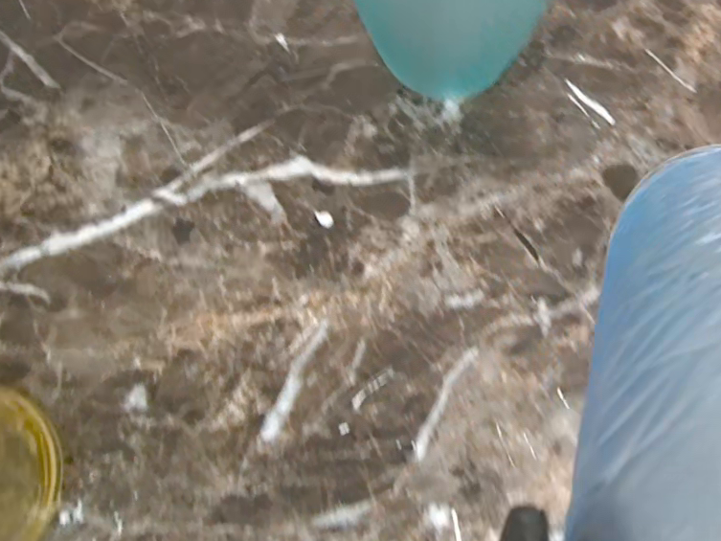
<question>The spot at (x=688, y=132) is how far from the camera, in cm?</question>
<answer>25.5 cm.</answer>
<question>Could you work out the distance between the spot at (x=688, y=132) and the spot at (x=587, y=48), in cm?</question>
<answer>5.8 cm.</answer>
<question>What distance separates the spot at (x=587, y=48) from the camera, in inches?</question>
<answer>10.4 in.</answer>
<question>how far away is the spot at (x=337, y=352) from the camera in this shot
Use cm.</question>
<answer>26.0 cm.</answer>
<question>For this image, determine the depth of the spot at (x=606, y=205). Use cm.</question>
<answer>25.5 cm.</answer>
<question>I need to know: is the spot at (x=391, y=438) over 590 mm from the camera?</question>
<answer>No.</answer>
